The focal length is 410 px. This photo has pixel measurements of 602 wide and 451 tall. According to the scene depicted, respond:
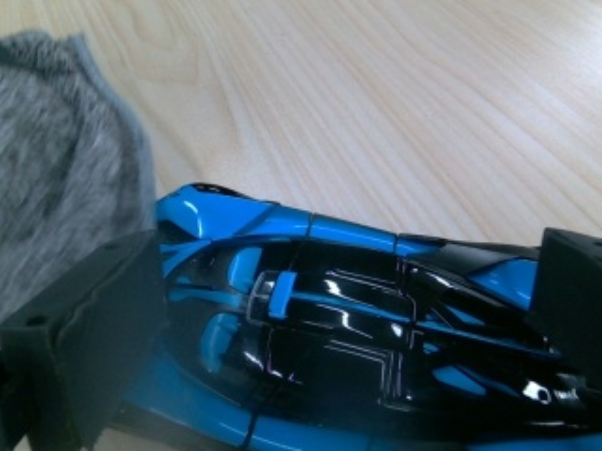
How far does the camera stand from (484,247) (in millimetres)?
110

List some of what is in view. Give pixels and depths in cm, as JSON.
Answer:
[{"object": "car", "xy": [364, 318], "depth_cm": 9.1}]

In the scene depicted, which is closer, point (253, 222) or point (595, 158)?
point (253, 222)

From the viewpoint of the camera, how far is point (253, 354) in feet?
0.301

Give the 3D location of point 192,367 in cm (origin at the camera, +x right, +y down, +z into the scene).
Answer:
(-2.4, 3.2, 9.2)

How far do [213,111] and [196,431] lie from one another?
0.130 meters

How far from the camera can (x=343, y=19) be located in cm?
21.9

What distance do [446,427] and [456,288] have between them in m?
0.032

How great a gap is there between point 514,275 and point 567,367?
0.089 feet

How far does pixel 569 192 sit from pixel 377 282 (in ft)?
0.337

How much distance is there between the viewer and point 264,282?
0.325 feet

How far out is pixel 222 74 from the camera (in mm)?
192

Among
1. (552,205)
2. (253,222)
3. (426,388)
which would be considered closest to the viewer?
(426,388)

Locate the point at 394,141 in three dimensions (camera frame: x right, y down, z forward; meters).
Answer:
(0.038, -0.034, 0.167)

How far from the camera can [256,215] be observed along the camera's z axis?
0.385 ft

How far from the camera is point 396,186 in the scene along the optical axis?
154mm

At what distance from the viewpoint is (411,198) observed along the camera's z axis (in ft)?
0.497

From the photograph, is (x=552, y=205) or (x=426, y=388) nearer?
(x=426, y=388)
